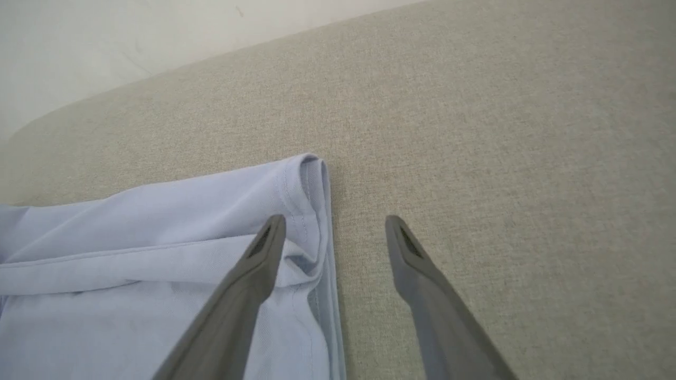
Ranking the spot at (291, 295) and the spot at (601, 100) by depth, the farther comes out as the spot at (601, 100).
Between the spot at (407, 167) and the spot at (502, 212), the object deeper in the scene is the spot at (407, 167).
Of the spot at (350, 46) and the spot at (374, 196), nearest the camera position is the spot at (374, 196).
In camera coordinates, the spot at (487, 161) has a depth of 183 mm.
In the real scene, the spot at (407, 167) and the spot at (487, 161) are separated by 56 mm, point to point.
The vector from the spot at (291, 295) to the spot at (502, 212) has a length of 144 mm.
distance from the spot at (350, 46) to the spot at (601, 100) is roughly 232 mm
